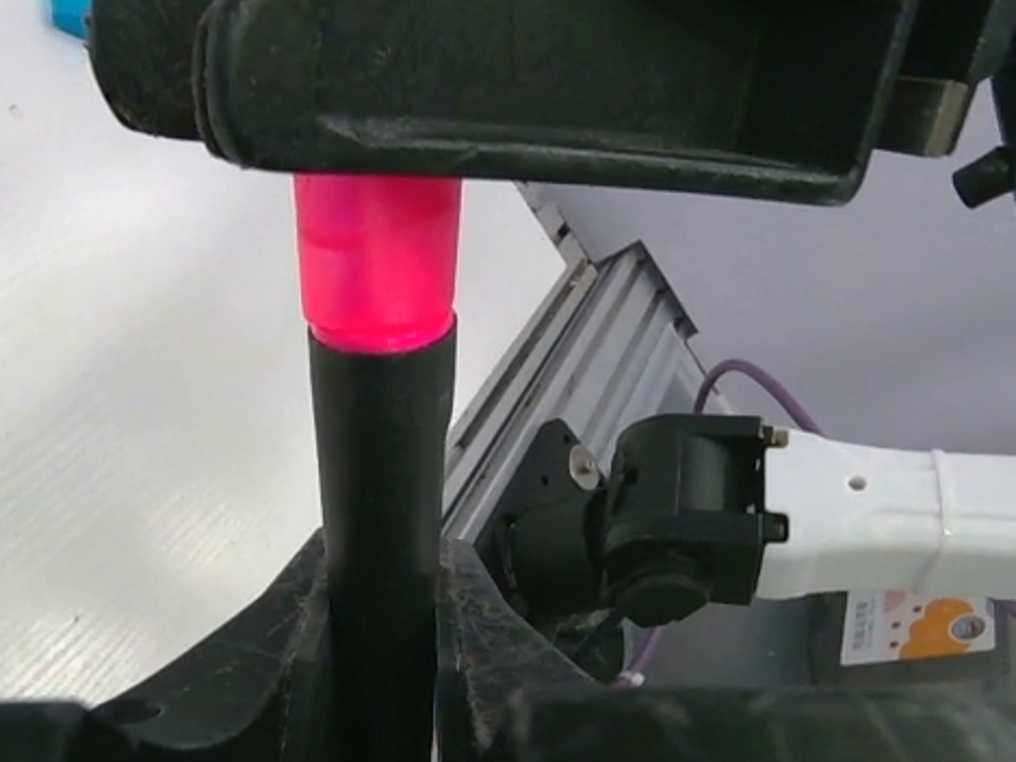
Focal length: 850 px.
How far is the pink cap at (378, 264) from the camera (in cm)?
8.2
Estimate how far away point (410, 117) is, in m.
0.068
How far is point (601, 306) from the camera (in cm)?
61.7
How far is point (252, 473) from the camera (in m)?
0.370
